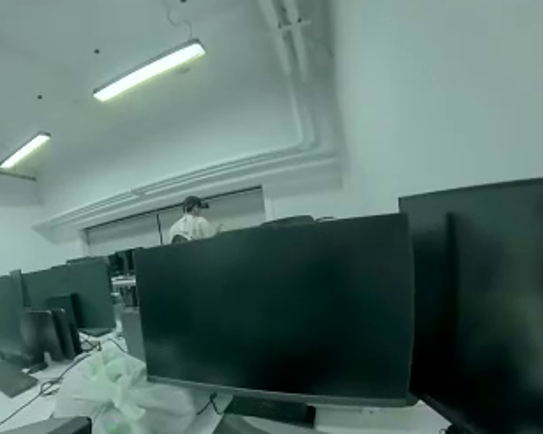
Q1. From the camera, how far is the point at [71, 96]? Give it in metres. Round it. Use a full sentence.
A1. Along the camera's viewing axis, the point at [71, 96] is 2.81 metres out.

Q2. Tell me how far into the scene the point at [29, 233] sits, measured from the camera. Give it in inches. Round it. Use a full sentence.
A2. Relative to the camera, the point at [29, 233] sits at a depth of 142 inches.

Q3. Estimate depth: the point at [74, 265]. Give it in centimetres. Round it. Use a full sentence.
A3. The distance between the lens and the point at [74, 265] is 94 centimetres.

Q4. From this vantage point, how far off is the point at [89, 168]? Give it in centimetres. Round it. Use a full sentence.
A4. The point at [89, 168] has a depth from the camera of 381 centimetres.

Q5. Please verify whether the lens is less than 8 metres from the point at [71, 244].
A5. Yes

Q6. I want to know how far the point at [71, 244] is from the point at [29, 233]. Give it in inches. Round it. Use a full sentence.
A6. As the crow flies, the point at [71, 244] to the point at [29, 233] is 34 inches.

